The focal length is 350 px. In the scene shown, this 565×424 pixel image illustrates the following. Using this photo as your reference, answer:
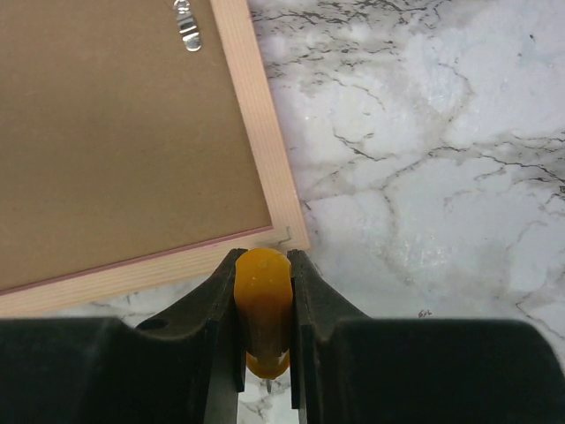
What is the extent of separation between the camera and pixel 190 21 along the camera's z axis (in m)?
0.163

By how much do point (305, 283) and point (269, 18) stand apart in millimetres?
134

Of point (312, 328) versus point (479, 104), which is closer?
point (312, 328)

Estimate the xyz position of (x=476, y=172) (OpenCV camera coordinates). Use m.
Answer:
(0.099, -0.021, 0.177)

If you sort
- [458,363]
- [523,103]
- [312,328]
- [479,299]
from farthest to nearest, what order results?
[479,299] > [523,103] > [312,328] > [458,363]

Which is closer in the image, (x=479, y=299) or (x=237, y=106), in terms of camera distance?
(x=237, y=106)

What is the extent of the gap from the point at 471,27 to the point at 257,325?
16.7 cm

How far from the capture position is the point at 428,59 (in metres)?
0.168

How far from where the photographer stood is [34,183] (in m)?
0.186

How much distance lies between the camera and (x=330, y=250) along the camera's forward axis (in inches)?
7.51

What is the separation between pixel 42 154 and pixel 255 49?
124 mm

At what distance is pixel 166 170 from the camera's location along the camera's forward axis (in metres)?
0.179

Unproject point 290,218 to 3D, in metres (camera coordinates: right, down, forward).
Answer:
(0.003, 0.002, 0.182)

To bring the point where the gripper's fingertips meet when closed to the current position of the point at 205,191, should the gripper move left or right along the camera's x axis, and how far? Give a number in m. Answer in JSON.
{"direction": "left", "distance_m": 0.035}

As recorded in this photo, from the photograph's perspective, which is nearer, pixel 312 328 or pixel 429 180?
pixel 312 328

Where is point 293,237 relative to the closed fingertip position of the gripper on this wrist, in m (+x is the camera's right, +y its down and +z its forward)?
(0.011, -0.007, 0.034)

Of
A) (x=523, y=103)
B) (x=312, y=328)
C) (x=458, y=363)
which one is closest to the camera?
(x=458, y=363)

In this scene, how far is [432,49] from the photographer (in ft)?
0.546

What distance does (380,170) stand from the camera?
0.591 feet

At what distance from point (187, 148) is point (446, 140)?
131 millimetres

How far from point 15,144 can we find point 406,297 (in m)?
0.227

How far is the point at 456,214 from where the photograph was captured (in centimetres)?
18.2

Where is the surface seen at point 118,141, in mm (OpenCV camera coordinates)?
(-86, -37, 177)

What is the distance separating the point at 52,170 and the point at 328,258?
15.6cm

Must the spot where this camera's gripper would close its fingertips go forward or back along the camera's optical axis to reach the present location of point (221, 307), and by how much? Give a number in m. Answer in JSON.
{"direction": "back", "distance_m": 0.064}

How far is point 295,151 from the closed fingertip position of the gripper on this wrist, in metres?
0.062

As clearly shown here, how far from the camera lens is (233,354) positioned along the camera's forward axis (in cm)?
7.6
